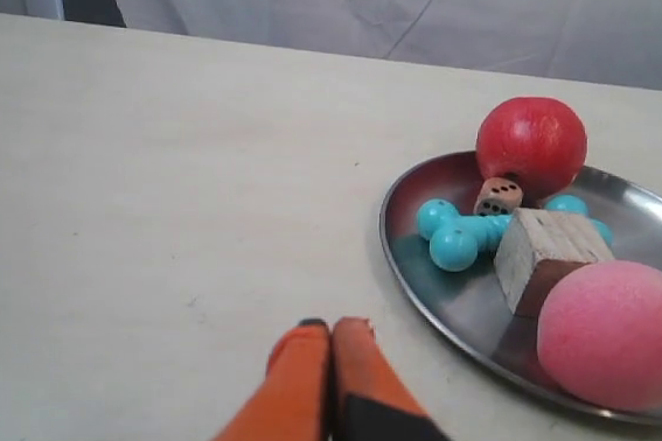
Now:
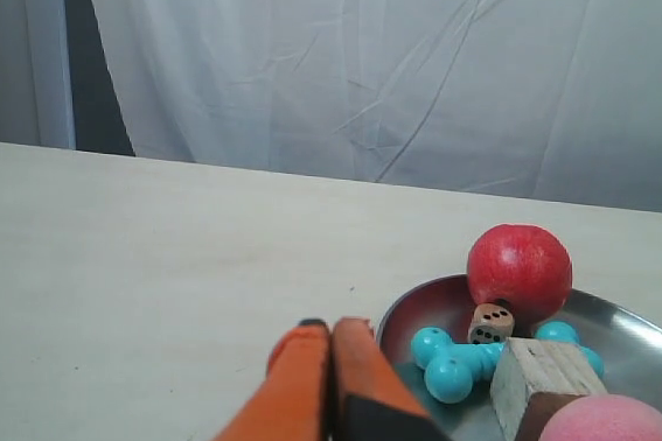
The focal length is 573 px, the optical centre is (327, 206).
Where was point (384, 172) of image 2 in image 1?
[392, 48]
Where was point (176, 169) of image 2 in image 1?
[171, 41]
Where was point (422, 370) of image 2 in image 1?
[426, 241]
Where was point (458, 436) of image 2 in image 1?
[459, 305]
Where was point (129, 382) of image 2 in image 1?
[130, 248]
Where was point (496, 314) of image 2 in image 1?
[505, 188]
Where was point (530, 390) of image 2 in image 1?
[537, 257]
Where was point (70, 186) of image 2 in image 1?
[59, 56]
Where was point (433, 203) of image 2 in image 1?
[443, 80]
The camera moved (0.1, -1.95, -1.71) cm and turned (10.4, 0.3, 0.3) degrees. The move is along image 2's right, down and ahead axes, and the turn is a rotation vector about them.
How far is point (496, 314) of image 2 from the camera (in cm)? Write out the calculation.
In image 1: (505, 188)
Lens distortion: small
Without the rotation = (505, 188) rotated by (-10.4, -0.3, -0.3) degrees = (504, 292)
Shift in y = 292 - 314 = -22 px
Pixels from centre = 292 - 206 = 86 px
Depth = (focal length * move down - pixels from centre * move ahead) / shift = (573 * (-1.95) - 86 * (-1.71)) / (-22) = (-1117.35 - (-147.06)) / (-22) = -970.29 / (-22) = 44.1 cm
